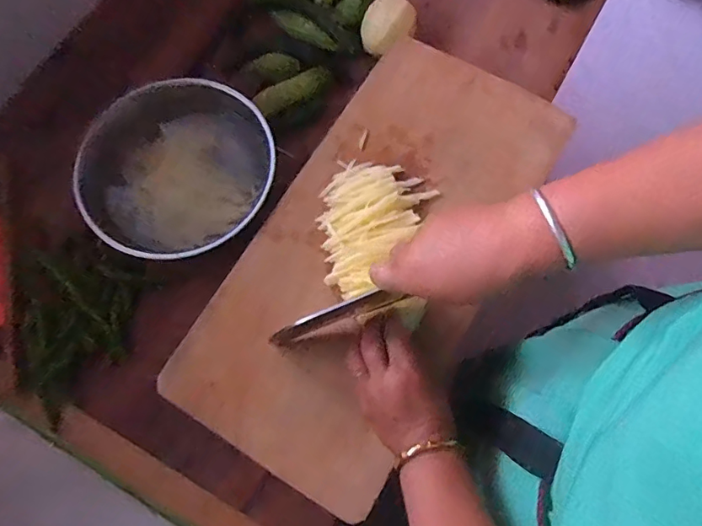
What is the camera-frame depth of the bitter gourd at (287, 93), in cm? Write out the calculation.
Edge pixels: (258, 108), (330, 74)
True span across the line of sight ≈ 9.7 cm
Span in the image = √((330 − 258)² + (108 − 74)²) = 80 px
Focal length ≈ 500 px
Depth = focal length × true span ÷ span in the image = 500 × 9.7 ÷ 80 = 60.6 cm
